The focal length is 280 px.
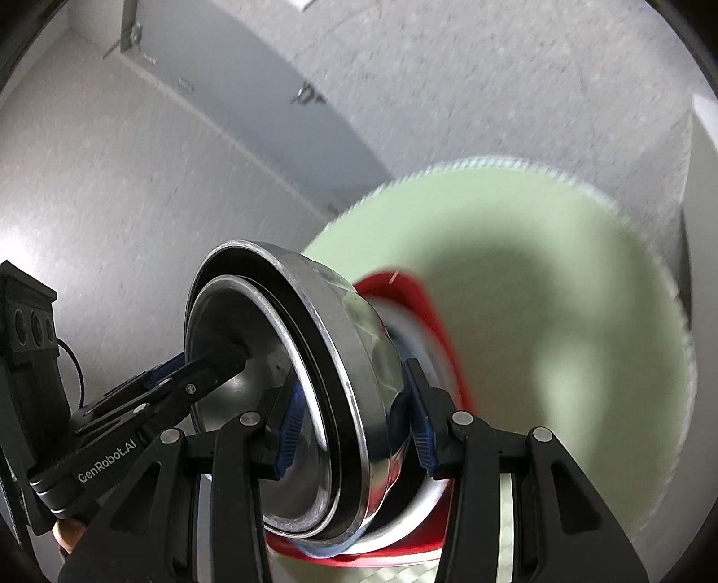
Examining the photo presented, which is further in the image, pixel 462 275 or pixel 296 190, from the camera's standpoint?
pixel 296 190

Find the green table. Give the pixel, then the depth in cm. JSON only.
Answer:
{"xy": [539, 269], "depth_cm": 21.3}

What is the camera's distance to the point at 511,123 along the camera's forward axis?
0.57m

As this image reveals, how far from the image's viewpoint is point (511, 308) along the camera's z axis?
218 mm

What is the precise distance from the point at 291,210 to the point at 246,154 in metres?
0.49

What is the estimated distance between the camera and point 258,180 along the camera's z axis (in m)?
1.55

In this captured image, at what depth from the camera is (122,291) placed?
114.8cm

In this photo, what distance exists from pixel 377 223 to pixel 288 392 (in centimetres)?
32.7

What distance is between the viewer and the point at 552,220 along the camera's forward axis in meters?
0.22

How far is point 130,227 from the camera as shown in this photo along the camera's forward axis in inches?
44.22

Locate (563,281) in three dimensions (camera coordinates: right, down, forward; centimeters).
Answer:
(18.5, -1.1, 19.3)

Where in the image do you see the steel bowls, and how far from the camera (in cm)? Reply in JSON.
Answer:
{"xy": [314, 314], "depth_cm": 8.9}

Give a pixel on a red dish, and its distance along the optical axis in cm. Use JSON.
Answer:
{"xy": [422, 305], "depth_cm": 17.8}

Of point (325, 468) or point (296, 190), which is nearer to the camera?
point (325, 468)

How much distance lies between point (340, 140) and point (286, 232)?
83.8cm

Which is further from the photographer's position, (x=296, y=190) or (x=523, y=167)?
(x=296, y=190)

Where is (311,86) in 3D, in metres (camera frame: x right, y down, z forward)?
(-0.159, -0.777, 0.809)

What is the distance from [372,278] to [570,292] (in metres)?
0.18

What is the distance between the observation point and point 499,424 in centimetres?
17.7

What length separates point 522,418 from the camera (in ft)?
0.55
